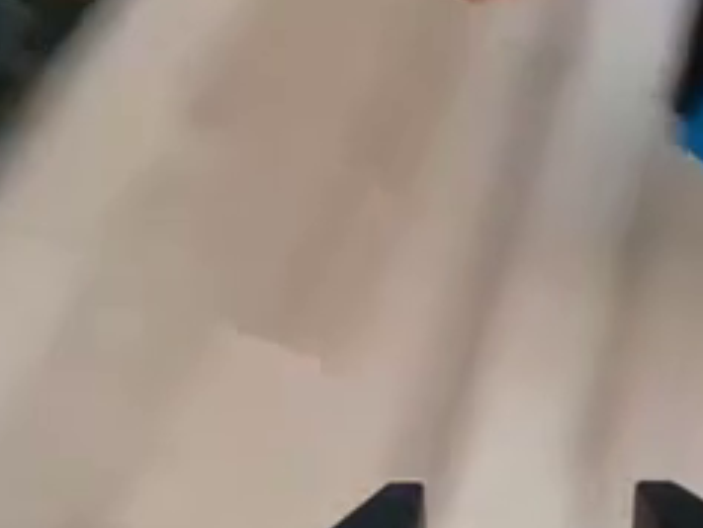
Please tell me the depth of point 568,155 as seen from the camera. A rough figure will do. Maybe 40 cm.
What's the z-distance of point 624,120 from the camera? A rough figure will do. Looks like 41 cm.
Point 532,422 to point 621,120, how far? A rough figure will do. Around 16 cm, point to point.
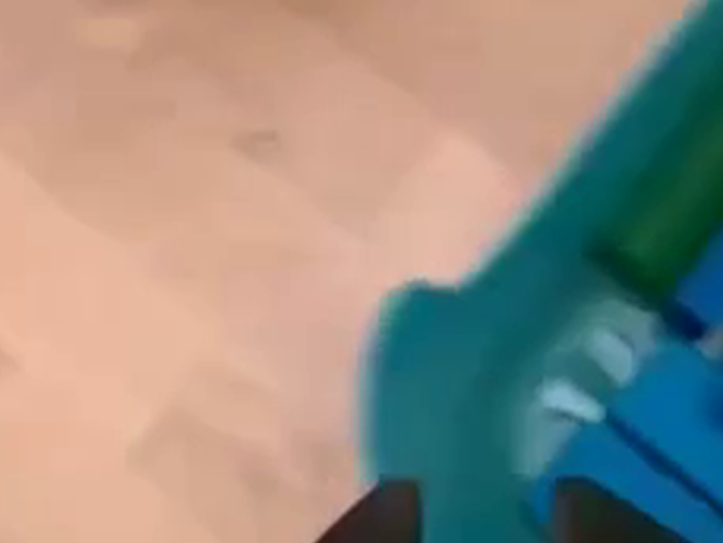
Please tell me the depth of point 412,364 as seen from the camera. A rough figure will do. Maybe 20 cm.
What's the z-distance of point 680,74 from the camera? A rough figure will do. Looks like 25 cm.
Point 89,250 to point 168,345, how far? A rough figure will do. Around 4 cm, point to point.
